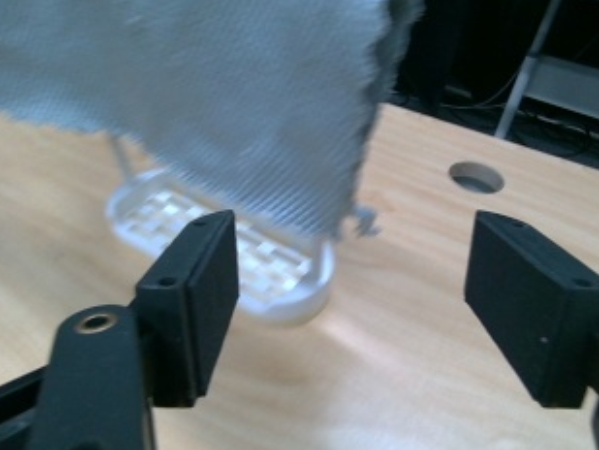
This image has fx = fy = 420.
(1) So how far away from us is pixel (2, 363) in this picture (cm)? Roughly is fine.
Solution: Approximately 23cm
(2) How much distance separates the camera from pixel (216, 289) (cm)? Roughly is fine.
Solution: Approximately 9cm
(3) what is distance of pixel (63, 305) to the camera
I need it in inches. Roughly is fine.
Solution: Approximately 10in
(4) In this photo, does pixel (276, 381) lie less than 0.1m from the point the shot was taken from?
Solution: No
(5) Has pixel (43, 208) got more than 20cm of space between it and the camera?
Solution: Yes
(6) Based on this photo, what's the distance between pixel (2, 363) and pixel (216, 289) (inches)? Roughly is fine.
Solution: Approximately 8in
